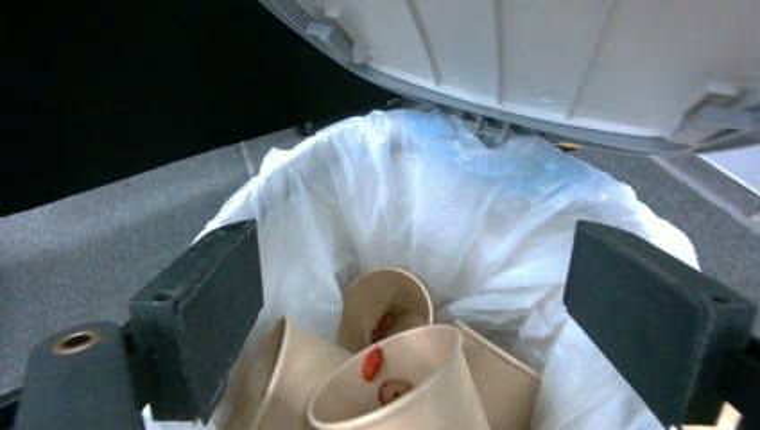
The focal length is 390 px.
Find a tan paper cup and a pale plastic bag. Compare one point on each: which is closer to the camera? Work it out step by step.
Tan paper cup: at (386, 291), depth ≈ 26.6 cm
Pale plastic bag: at (391, 194), depth ≈ 24.0 cm
Depths: 24.0 < 26.6
Closer: pale plastic bag
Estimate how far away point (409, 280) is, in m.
0.252
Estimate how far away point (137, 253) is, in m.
1.222
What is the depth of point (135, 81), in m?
0.879
